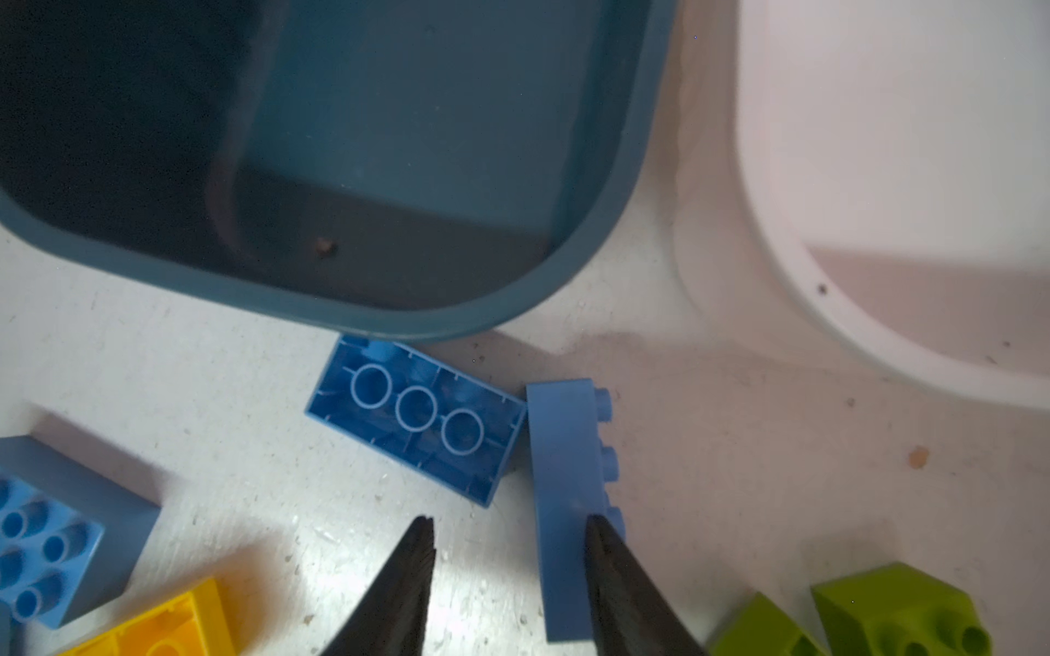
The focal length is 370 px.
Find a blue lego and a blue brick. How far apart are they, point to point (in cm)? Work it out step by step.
Blue lego: at (443, 422), depth ≈ 11.5 cm
Blue brick: at (74, 522), depth ≈ 11.8 cm
Offset in the image plane ≈ 12.3 cm
Depth offset = 11.8 − 11.5 = 0.3 cm
Straight-line distance = √(offset in the image plane² + depth offset²) = √(12.3² + 0.3²) = 12.3 cm
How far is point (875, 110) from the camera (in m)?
0.141
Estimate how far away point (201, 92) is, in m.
0.137
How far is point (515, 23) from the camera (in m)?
0.151
